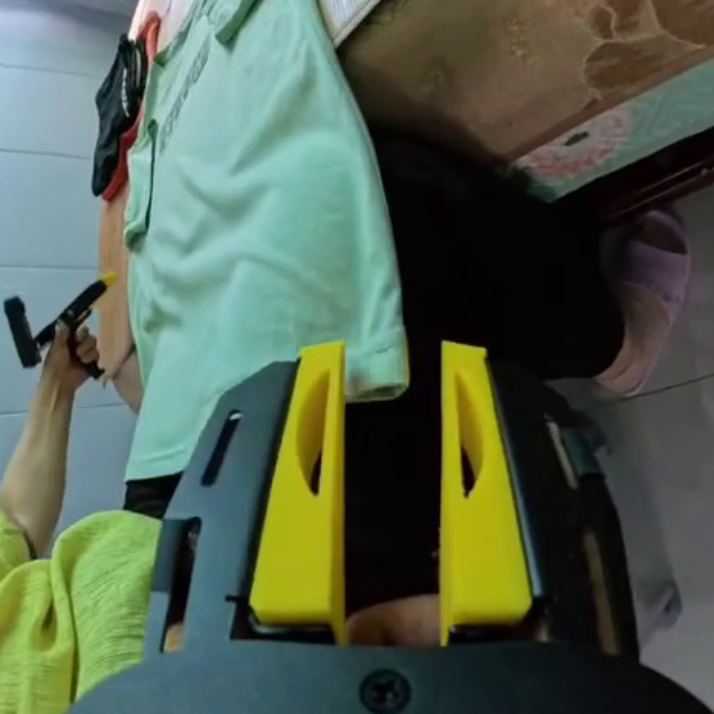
The distance between the lens and the surface at 324,84 is 23.4 cm.
Along the camera's viewing axis, the surface at 690,60 is 18.1 cm out.
The distance separating the surface at 652,288 and the surface at 324,84 is roughly 52.6 cm.
The scene depth at the surface at 110,158 is 87.7 cm.
In the depth comparison of the surface at 52,277 and the surface at 650,352, the closer one is the surface at 650,352.
From the viewpoint of this photo, the surface at 684,87 is 20.5 cm away.
The range from the camera to the surface at 652,288 is 51.4 cm.
As the crow flies, the surface at 110,158 to the surface at 684,87 is 109.3 cm.
